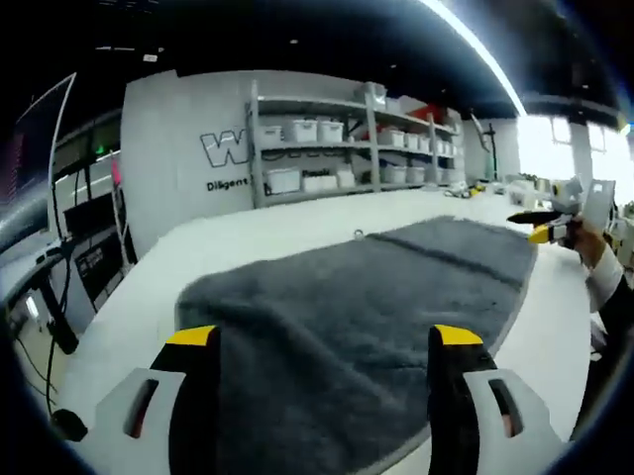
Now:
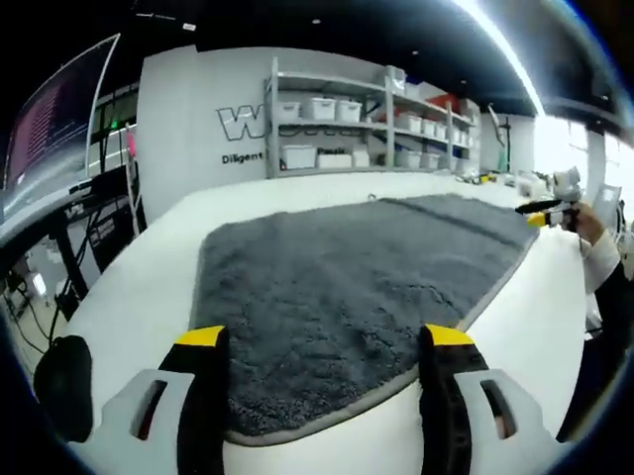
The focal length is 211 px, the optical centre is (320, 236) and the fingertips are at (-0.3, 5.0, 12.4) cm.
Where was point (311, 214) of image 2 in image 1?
[293, 261]
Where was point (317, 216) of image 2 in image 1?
[299, 263]
